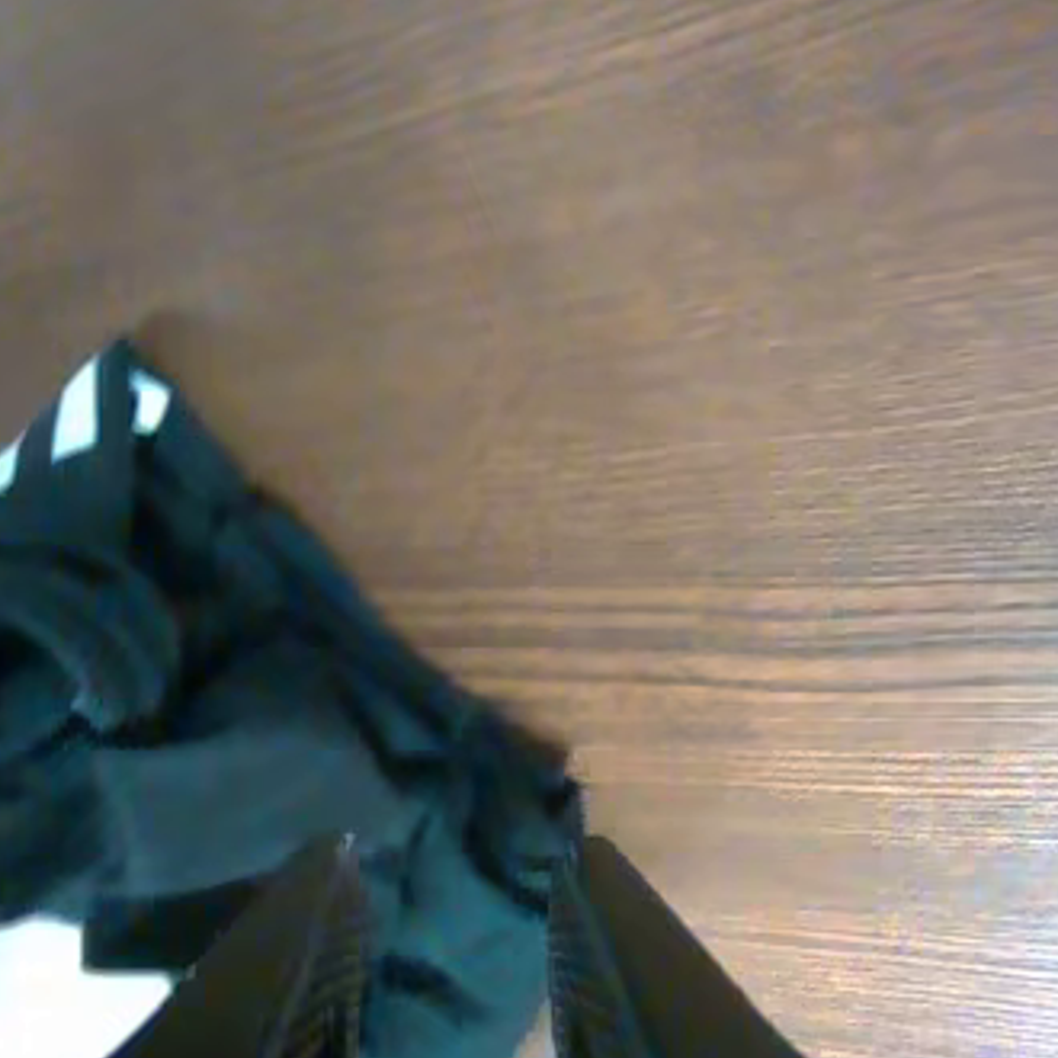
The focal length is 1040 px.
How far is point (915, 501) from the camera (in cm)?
26.5
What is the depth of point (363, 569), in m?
0.338
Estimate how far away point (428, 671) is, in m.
0.330
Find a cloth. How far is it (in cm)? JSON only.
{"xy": [36, 713], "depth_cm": 28.1}
